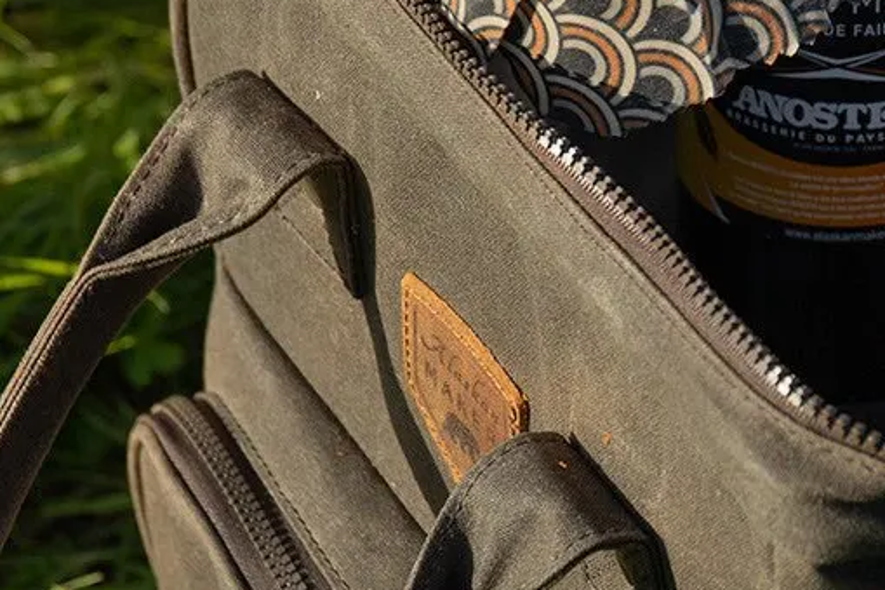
1. depth of the embossed leather tag at (456, 380)
about 33.6 inches
2. The surface at (579, 298) — depth?
about 31.0 inches
3. Range to the surface at (439, 354)?
about 33.7 inches
4. Figure out the depth difference between the surface at (292, 580) and the closer surface at (722, 11)
about 4.8 inches
5. How far do you reckon the embossed leather tag at (456, 380) is from the surface at (292, 580)?
about 4.2 inches
